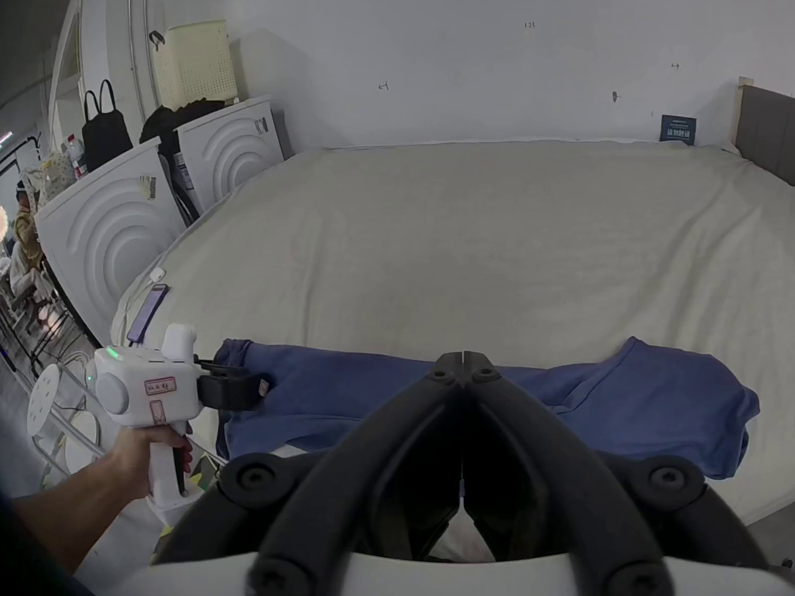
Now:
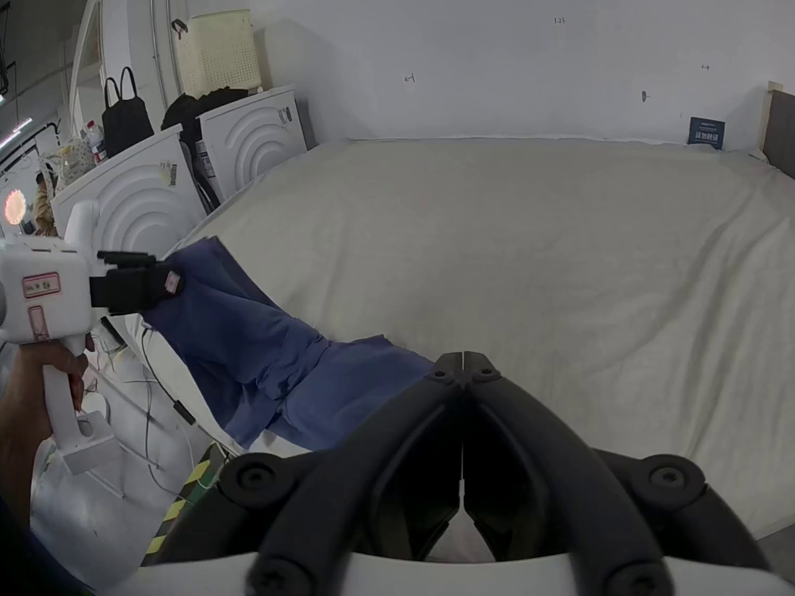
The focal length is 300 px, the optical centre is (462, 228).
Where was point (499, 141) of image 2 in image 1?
[472, 145]
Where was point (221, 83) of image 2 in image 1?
[198, 95]
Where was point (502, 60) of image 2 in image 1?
[474, 65]
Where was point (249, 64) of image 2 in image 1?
[226, 75]
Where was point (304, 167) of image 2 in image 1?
[281, 177]
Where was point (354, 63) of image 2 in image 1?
[328, 72]
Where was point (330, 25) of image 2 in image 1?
[305, 35]
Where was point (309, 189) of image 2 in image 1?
[286, 199]
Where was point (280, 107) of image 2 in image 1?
[256, 118]
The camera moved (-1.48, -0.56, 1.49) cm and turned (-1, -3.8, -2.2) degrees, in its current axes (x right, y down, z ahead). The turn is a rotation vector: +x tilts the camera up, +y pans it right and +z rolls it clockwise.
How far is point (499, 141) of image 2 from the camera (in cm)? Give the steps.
In image 1: (472, 145)
Lens distortion: small
Without the rotation = (472, 145) rotated by (1, 3.8, 2.2) degrees = (495, 140)
Parallax in x = 495 - 499 = -4 px, too small to triangulate
Depth by eye ≈ 105.9 cm
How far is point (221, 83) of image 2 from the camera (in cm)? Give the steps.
In image 1: (198, 95)
Lens distortion: too large to triangulate
Depth by eye ≈ 102.8 cm
